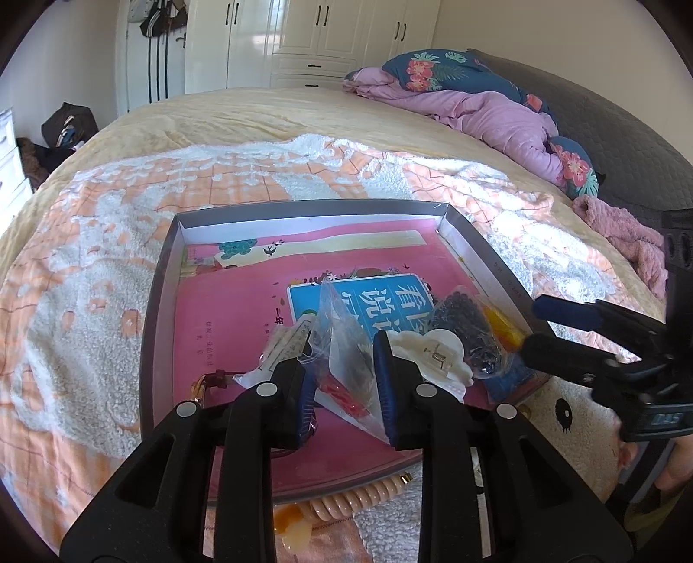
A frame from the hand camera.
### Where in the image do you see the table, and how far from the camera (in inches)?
I can't see the table here.

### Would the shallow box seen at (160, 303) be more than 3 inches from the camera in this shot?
yes

